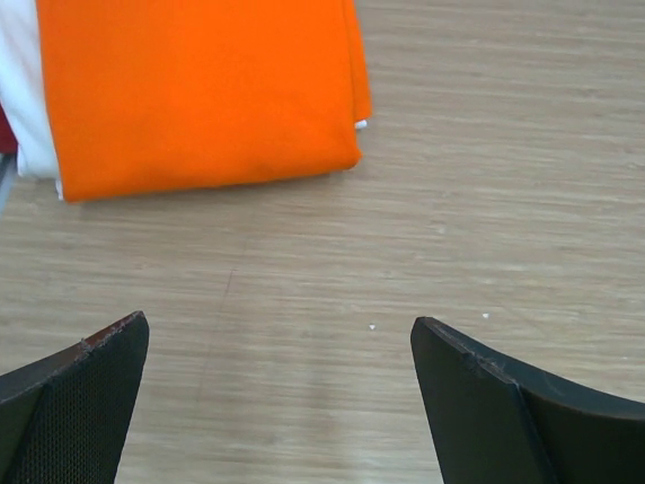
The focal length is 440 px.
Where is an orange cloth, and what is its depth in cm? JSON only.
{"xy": [174, 95], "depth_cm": 27.9}
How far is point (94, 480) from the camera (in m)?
0.108
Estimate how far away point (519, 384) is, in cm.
8.8
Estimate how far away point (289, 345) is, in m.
0.297
